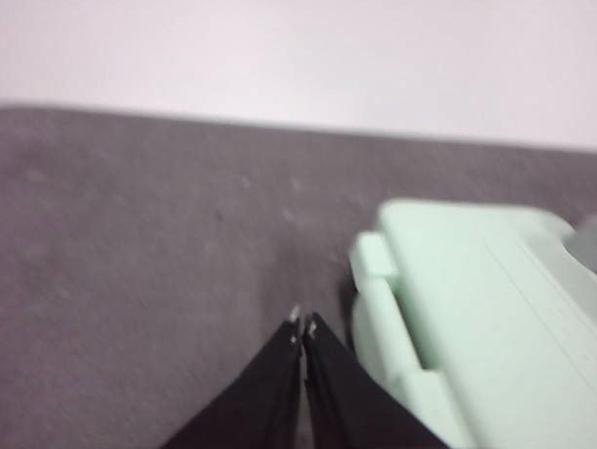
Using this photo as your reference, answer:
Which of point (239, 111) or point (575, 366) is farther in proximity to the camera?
point (239, 111)

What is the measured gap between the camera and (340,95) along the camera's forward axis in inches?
27.55

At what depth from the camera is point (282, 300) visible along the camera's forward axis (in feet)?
1.25

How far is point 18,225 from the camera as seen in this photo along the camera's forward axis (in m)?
0.42

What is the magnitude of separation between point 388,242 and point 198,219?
0.730 feet

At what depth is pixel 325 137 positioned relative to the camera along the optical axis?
0.70 meters

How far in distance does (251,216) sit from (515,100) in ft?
1.68

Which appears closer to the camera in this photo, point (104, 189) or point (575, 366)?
point (575, 366)

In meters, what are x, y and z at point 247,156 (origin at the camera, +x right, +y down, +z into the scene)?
(-0.070, -0.093, 0.608)

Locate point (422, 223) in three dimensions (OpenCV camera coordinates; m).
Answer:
(0.096, -0.001, 0.342)

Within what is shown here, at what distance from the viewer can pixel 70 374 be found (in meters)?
0.30

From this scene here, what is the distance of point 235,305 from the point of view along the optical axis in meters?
0.37

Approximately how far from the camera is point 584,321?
26.5 cm

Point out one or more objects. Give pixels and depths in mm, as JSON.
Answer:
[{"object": "flat rectangular cover", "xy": [493, 311], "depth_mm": 264}]

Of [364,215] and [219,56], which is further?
[219,56]

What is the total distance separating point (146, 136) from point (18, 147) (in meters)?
0.15

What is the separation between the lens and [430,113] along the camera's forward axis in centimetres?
72.9

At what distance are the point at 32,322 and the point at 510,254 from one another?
0.35 metres
